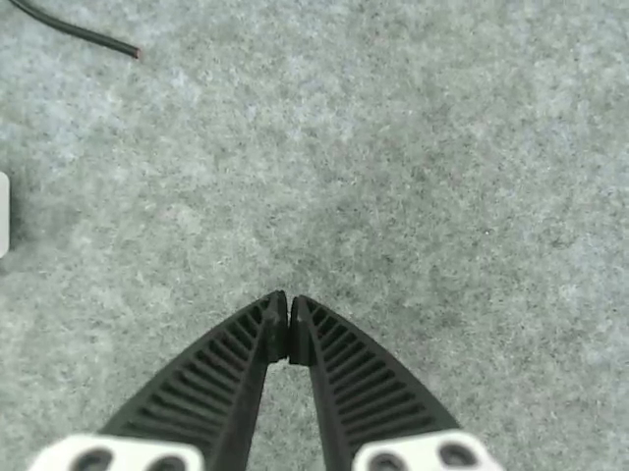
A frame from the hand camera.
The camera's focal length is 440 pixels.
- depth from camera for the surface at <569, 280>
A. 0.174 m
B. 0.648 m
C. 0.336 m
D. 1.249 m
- A.
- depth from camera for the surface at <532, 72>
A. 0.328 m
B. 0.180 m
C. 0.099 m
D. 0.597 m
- B.
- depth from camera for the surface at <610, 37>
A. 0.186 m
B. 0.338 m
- A.
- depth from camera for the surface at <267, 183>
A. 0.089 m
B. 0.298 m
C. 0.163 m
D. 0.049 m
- C.
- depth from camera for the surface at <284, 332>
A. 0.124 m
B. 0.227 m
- A.
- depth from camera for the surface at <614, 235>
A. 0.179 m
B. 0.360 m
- A.
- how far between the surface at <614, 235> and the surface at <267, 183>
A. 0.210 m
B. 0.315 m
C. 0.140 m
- C.
